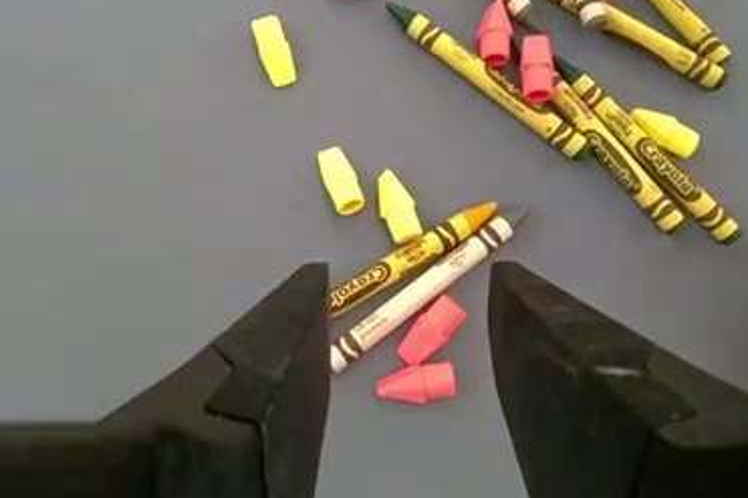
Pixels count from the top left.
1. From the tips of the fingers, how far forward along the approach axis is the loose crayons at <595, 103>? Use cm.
~14.1 cm
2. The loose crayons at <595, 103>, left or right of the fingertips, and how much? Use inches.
3.1 in to the right
